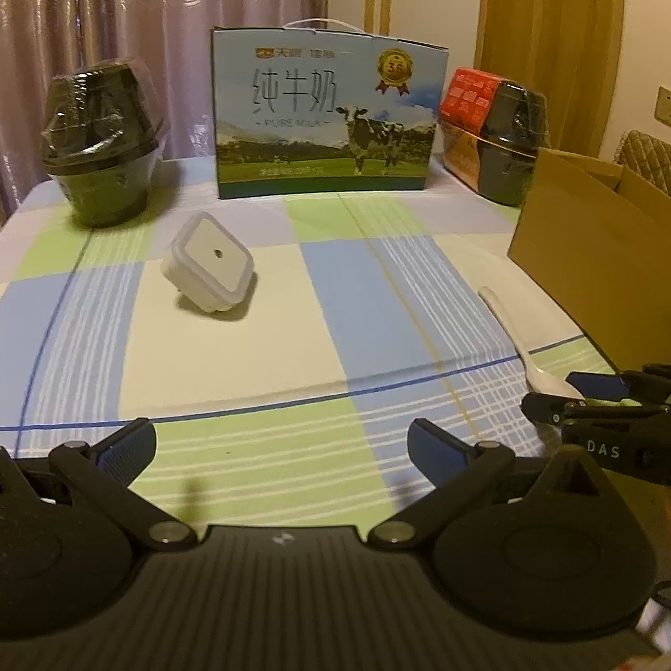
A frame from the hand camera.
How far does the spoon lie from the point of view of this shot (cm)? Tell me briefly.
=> Approximately 26.9 cm.
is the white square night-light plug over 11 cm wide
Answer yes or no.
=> No.
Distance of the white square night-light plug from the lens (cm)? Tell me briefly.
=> Maybe 26.1 cm.
